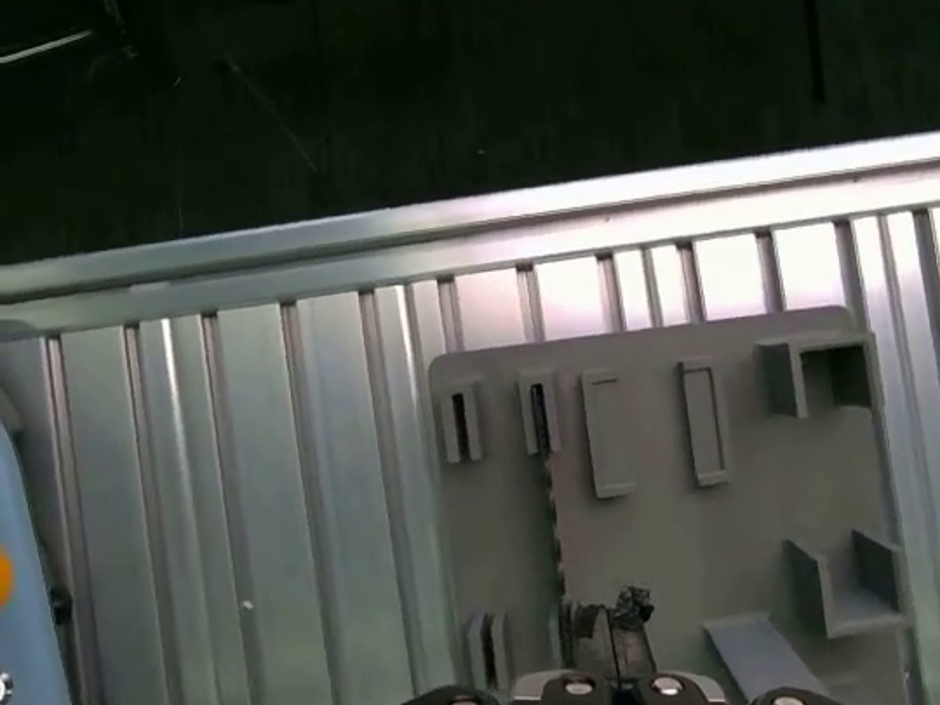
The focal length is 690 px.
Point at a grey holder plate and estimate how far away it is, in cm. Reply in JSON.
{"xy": [718, 484], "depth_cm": 32.9}
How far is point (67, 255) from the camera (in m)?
1.143
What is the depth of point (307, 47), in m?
1.152
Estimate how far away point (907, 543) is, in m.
0.335
